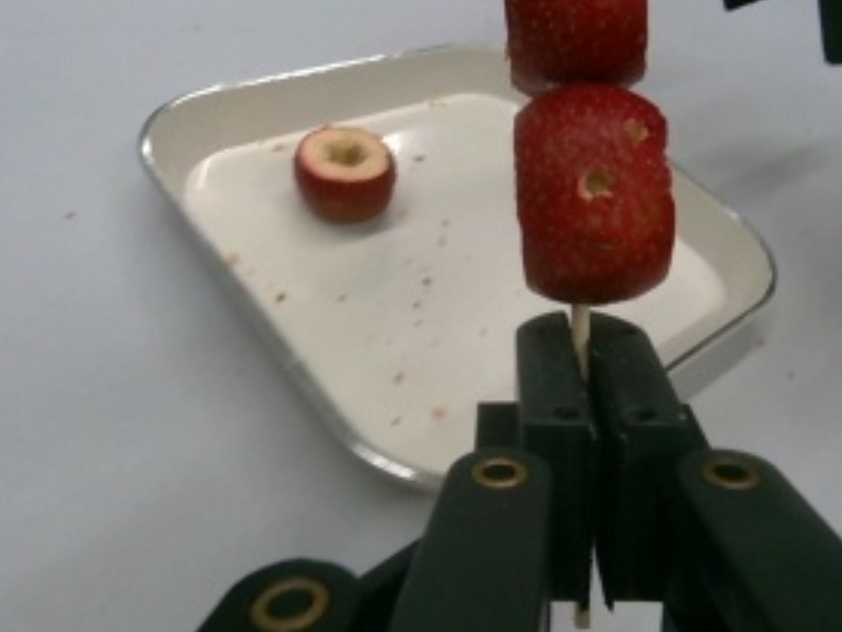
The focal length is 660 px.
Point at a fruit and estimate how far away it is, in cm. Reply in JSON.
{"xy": [591, 132], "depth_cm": 8.1}
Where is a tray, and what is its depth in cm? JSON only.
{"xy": [387, 302], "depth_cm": 18.0}
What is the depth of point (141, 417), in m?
0.145
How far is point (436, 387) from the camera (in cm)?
16.5
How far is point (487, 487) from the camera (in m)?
0.068
